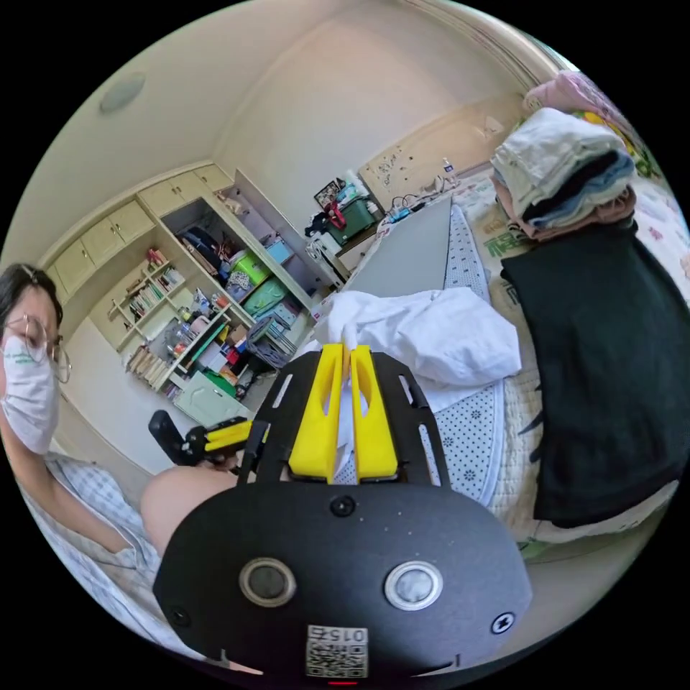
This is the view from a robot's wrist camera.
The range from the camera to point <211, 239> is 2.84 m.
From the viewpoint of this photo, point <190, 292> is 2.90 m away.
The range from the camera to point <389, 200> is 2.40 m.
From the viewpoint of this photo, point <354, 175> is 2.32 m away.
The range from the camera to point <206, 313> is 2.78 m.
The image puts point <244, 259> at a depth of 3.02 m.
